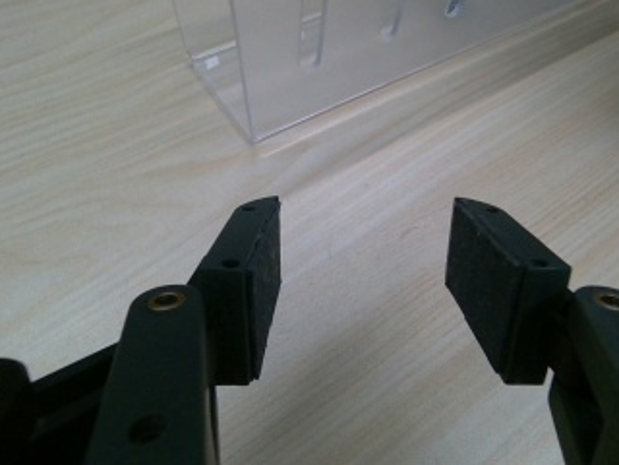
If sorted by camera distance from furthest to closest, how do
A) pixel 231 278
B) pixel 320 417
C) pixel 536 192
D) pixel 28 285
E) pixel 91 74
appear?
1. pixel 91 74
2. pixel 536 192
3. pixel 28 285
4. pixel 320 417
5. pixel 231 278

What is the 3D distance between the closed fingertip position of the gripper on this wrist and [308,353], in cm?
4.9

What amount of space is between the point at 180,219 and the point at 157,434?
11.9 cm

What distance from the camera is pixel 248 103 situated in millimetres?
161

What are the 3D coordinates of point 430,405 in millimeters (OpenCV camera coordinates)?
(38, 54, 128)

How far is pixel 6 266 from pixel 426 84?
191mm

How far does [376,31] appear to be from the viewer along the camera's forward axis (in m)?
0.17

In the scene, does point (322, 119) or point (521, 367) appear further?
point (322, 119)

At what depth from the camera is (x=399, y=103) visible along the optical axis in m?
0.20

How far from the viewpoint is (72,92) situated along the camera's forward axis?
0.650ft

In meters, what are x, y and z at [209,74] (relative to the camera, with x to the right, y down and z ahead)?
(-0.047, -0.075, 0.204)

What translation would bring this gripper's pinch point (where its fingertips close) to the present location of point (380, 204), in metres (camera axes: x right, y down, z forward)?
(0.011, -0.013, 0.057)

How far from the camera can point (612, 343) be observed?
0.06m

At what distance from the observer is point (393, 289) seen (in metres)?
0.15

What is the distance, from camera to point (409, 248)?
15.7 centimetres

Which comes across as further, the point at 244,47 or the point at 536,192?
the point at 536,192

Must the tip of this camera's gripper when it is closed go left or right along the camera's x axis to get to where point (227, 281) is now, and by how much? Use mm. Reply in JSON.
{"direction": "left", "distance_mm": 33}

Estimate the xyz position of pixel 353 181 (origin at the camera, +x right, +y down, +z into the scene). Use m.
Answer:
(0.018, -0.021, 0.174)

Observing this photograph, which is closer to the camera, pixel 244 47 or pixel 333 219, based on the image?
pixel 244 47

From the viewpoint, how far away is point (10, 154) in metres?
0.18

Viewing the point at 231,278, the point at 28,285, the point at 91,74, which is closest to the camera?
the point at 231,278

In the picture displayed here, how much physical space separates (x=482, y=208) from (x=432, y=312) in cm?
5.8

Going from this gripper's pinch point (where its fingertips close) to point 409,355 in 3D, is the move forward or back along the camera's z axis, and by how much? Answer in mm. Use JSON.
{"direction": "forward", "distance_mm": 26}

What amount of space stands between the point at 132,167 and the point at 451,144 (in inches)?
5.38

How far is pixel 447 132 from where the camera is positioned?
0.19m

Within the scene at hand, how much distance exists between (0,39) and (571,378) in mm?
273

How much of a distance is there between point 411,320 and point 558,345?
71 mm
